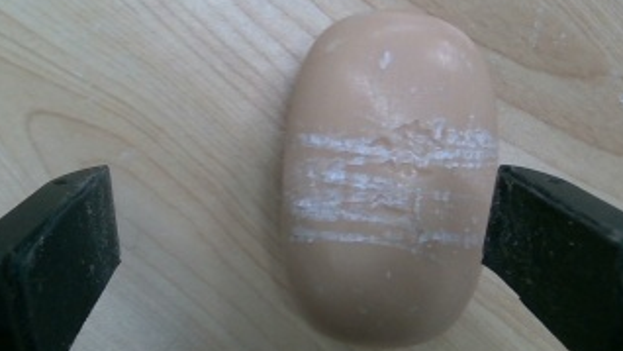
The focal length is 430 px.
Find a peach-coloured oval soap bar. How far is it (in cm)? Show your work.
Location: (392, 146)
Endpoints: (383, 343), (396, 12)
Apparent size = sqrt((396 - 383)**2 + (343 - 12)**2) = 331 px
Real size ~ 8.8 cm
Distance from the camera = focal length * real size / apparent size = 430 * 8.8 / 331 = 11.4 cm
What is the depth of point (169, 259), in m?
0.129
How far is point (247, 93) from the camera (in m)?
0.129
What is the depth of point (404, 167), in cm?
10.7
